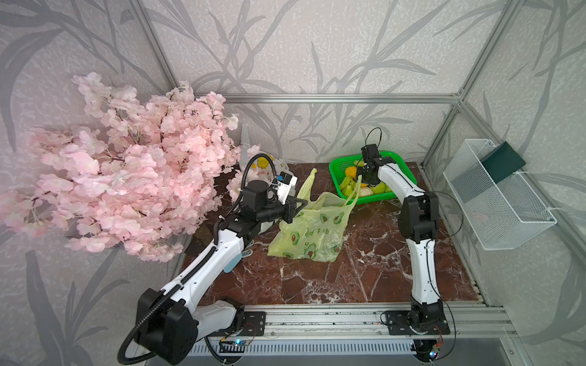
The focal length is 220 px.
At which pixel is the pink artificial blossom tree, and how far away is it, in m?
(140, 175), 0.423 m
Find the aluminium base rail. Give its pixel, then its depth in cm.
(342, 331), 73.9 cm
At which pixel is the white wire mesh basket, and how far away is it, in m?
(507, 217), 0.624 m
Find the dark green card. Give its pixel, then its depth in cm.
(500, 163), 74.4 cm
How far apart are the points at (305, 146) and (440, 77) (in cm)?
66.3
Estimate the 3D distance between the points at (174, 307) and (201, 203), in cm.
29.2
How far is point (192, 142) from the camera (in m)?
0.552
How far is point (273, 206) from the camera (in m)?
0.646
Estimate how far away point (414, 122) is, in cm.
108.7
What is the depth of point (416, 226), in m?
0.623
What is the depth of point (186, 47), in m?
0.822
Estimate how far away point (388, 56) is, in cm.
85.9
